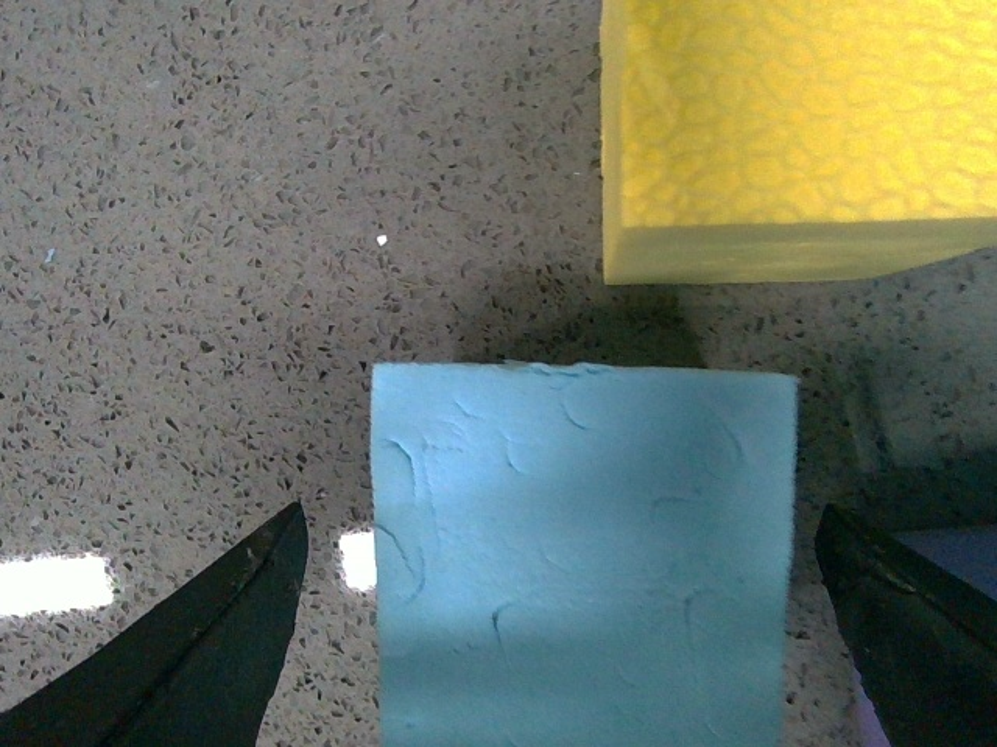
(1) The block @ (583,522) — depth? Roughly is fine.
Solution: 3 inches.
